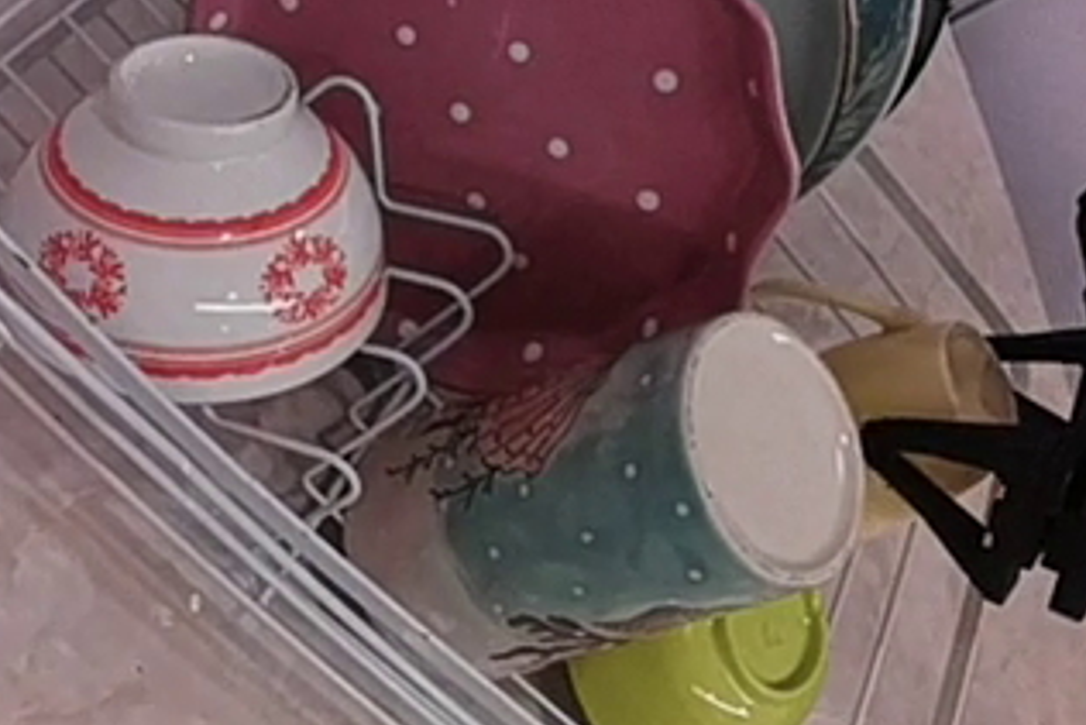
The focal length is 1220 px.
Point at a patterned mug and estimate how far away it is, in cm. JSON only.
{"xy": [651, 493], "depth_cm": 29.2}
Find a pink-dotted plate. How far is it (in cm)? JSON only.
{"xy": [565, 63], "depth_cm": 35.0}
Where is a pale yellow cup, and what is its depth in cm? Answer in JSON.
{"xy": [926, 369], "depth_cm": 42.5}
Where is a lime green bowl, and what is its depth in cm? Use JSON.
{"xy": [695, 699], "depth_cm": 38.6}
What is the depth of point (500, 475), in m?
0.326
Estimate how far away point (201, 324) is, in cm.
27.7
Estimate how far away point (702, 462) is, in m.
0.286
